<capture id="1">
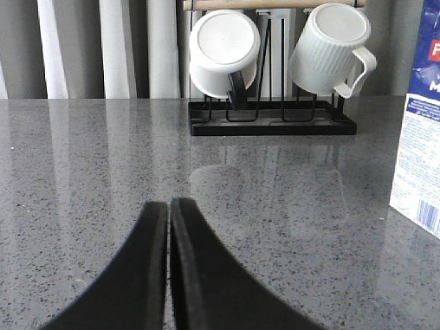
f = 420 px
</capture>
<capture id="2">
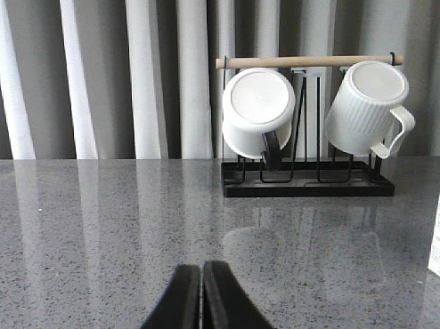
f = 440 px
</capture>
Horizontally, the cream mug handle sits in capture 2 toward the right.
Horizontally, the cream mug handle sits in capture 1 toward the right.
